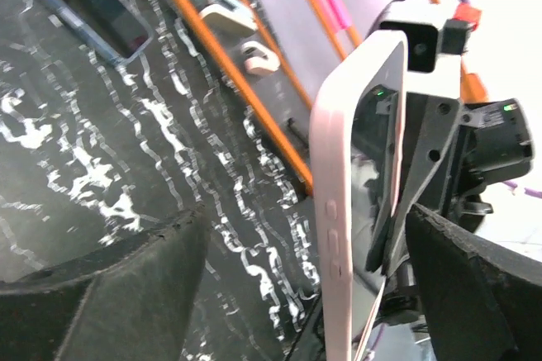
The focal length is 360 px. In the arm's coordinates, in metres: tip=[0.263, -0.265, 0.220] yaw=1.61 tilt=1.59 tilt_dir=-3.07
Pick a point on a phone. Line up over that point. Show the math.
Phone: at (349, 146)
Spot straight below the gripper: (42, 304)
Gap right in the picture ≈ -0.039 m, ignoring height (the point only appears right of the landing spot because of the viewpoint)
Gap up in the picture ≈ -0.016 m, ignoring height (the point only appears above the landing spot because of the viewpoint)
Picture right, in the arm's axes = (cos(yaw), sin(yaw)) = (cos(1.61), sin(1.61)) = (-0.039, 0.999)
Picture up, in the arm's axes = (-sin(yaw), cos(yaw)) = (-0.999, -0.039)
Move = gap right × picture right + gap up × picture up = -0.039 × (-0.039, 0.999) + (-0.016) × (-0.999, -0.039) = (0.018, -0.038) m
Target = tip + move = (0.263, -0.265) + (0.018, -0.038) = (0.281, -0.303) m
Distance to move = √(0.018² + (-0.038)²) = 0.042 m
Lined up to begin with (within 0.02 m)? 0.042 ≥ 0.02, so no
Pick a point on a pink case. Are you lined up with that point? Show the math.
Pink case: at (344, 86)
Spot straight below the gripper: (42, 304)
Gap right in the picture ≈ -0.049 m, ignoring height (the point only appears right of the landing spot because of the viewpoint)
Gap up in the picture ≈ -0.005 m, ignoring height (the point only appears above the landing spot because of the viewpoint)
Picture right, in the arm's axes = (cos(yaw), sin(yaw)) = (cos(1.61), sin(1.61)) = (-0.039, 0.999)
Picture up, in the arm's axes = (-sin(yaw), cos(yaw)) = (-0.999, -0.039)
Move = gap right × picture right + gap up × picture up = -0.049 × (-0.039, 0.999) + (-0.005) × (-0.999, -0.039) = (0.007, -0.049) m
Target = tip + move = (0.263, -0.265) + (0.007, -0.049) = (0.270, -0.314) m
Distance to move = √(0.007² + (-0.049)²) = 0.049 m
Lined up (within 0.02 m)? 0.049 ≥ 0.02, so no
